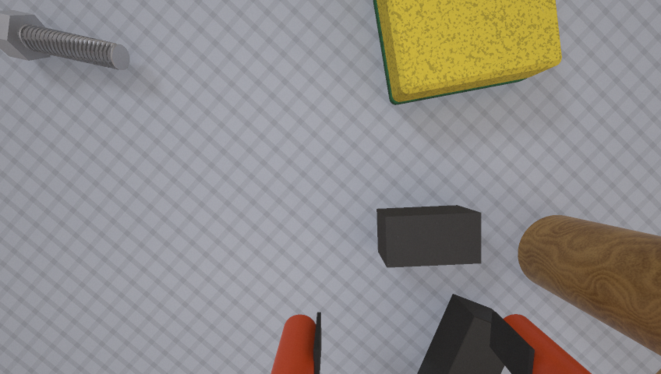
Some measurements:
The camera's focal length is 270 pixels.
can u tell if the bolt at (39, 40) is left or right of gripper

Hmm, left.

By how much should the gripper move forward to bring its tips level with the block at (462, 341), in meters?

Around 0.019 m forward.

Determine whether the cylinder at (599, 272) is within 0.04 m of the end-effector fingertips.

Nope.

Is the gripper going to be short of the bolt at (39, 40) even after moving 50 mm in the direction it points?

Nope.

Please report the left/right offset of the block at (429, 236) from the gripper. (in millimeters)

Looks like 15 mm right.

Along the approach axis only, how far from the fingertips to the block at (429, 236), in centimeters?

That'd be 2.1 cm.

